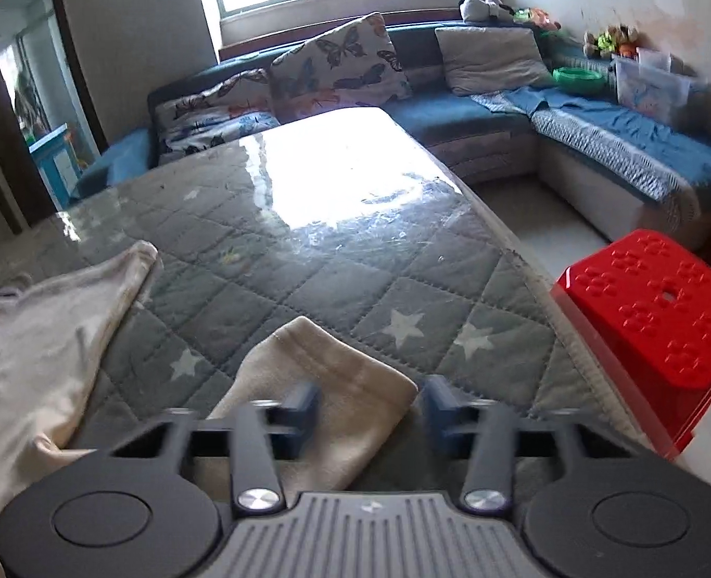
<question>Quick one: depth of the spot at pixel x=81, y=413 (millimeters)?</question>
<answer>186</answer>
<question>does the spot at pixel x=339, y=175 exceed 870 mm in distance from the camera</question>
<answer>No</answer>
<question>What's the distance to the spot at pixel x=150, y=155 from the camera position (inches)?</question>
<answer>61.5</answer>
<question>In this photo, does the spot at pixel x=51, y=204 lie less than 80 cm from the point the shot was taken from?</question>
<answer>No</answer>
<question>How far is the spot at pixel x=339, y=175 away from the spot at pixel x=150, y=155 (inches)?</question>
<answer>63.5</answer>
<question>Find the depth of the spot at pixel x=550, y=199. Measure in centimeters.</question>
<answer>142.0</answer>
